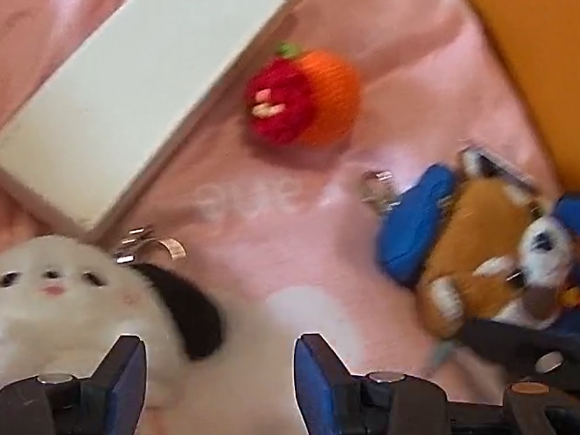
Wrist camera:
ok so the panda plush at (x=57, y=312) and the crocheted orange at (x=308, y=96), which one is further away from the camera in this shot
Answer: crocheted orange
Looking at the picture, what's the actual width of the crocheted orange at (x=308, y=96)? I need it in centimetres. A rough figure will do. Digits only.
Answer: 5
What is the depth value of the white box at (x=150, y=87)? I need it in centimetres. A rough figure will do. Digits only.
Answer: 27
